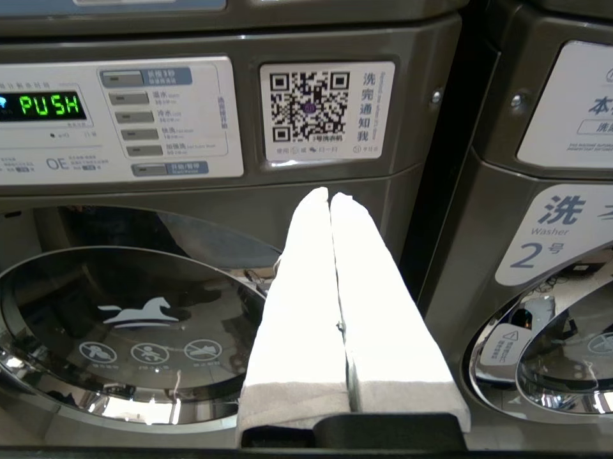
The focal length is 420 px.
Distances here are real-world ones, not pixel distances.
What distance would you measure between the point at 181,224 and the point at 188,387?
0.358m

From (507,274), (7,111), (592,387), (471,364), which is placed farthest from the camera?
(592,387)

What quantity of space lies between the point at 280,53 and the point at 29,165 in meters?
0.225

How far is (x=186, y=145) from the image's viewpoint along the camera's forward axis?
13.03 inches

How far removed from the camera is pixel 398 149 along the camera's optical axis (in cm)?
36.6

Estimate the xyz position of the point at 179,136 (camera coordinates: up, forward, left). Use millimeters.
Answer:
(73, 325, 100)

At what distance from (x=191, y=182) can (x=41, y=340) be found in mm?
388

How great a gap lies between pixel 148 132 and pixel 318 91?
0.135 meters

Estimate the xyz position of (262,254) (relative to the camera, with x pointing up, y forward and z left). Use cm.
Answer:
(-2.7, 44.6, 4.7)

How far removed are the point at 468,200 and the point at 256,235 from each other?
0.220 m

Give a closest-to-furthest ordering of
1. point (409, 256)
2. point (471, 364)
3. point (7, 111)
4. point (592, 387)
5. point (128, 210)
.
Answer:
point (7, 111), point (128, 210), point (409, 256), point (471, 364), point (592, 387)

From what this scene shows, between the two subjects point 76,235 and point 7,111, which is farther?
point 76,235

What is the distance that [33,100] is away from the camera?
0.980 feet

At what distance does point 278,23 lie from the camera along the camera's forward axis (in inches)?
10.89

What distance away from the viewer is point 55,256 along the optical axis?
44.6cm

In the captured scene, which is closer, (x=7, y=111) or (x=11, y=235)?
(x=7, y=111)

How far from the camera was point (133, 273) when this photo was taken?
0.479 meters

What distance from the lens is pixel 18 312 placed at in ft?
1.690

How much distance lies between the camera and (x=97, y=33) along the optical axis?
26.9 centimetres

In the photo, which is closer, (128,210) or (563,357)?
(128,210)

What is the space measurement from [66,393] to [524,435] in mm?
841

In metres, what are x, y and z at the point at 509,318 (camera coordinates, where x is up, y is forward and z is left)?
(-0.114, 0.542, -0.260)

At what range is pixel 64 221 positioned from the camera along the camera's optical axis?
406mm
